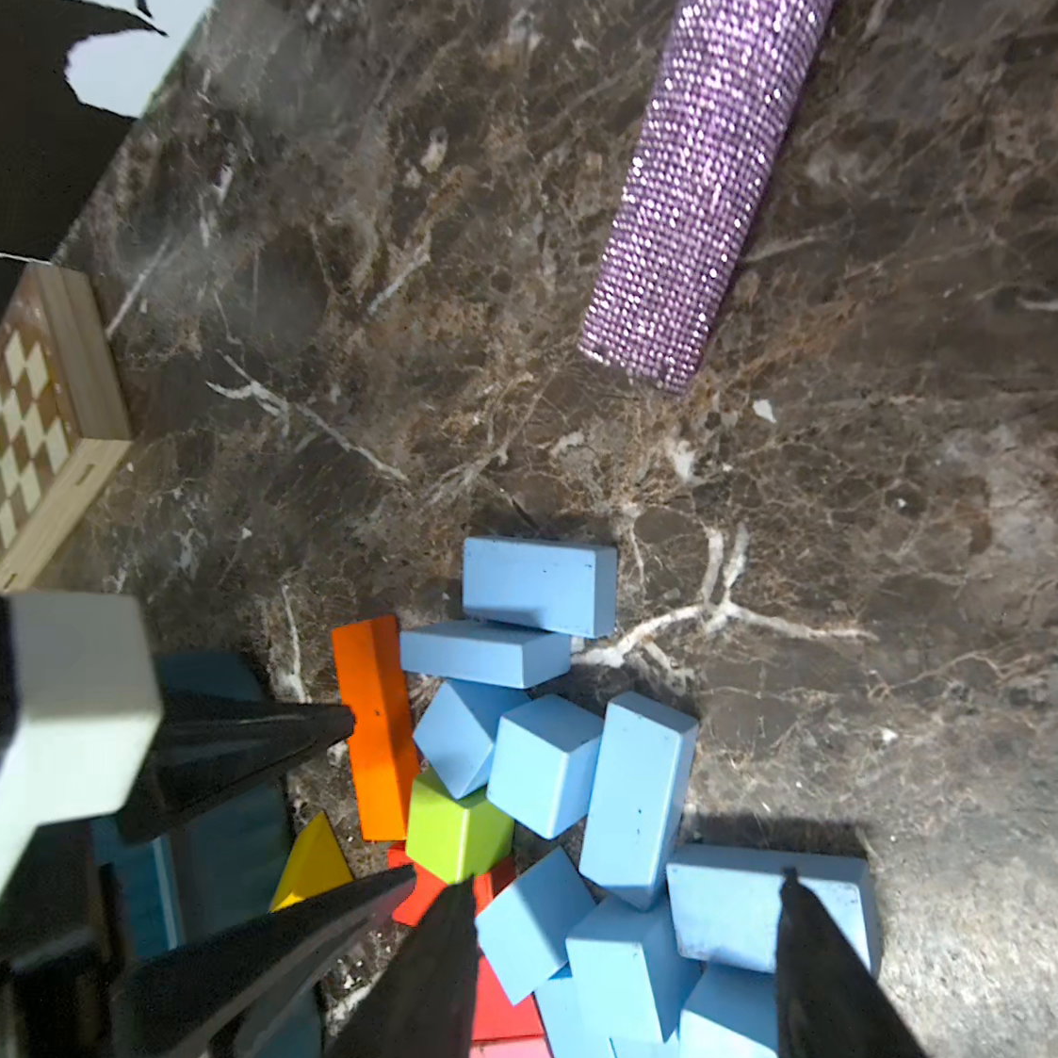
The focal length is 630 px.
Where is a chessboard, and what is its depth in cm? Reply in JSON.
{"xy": [40, 433], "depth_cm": 40.5}
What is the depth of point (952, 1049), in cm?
17.8
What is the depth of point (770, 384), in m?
0.196
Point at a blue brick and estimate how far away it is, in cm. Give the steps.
Pixel: (650, 735)
Opposite edges: (618, 896), (656, 702)
Apparent span = √((656 − 618)² + (896 − 702)²) = 198 px
Real span ≈ 6.4 cm
Depth = focal length × real span ÷ apparent span = 630 × 6.4 ÷ 198 = 20.4 cm
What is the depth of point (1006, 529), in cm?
16.6
